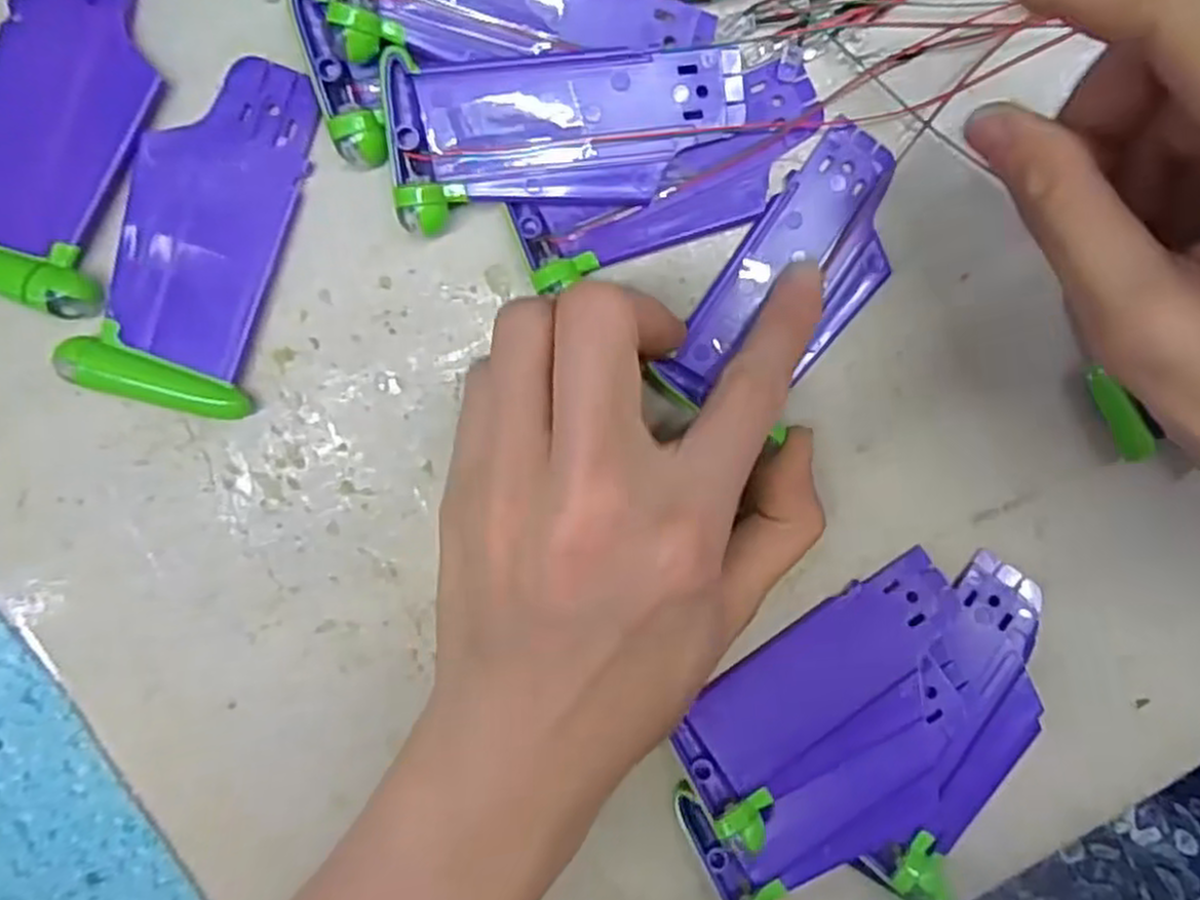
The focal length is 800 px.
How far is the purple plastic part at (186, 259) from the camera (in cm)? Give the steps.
Edge pixels: (241, 58), (157, 406)
Actual size ≈ 9.1 cm
Size in the image = sqrt((241 - 157)^2 + (406 - 58)^2) = 358 px
Depth = focal length * actual size / size in the image = 800 * 9.1 / 358 = 20.3 cm
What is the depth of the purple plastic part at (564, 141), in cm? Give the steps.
Edge pixels: (387, 127), (745, 125)
Actual size ≈ 9.3 cm
Size in the image = sqrt((745 - 387)^2 + (127 - 125)^2) = 358 px
Depth = focal length * actual size / size in the image = 800 * 9.3 / 358 = 20.8 cm
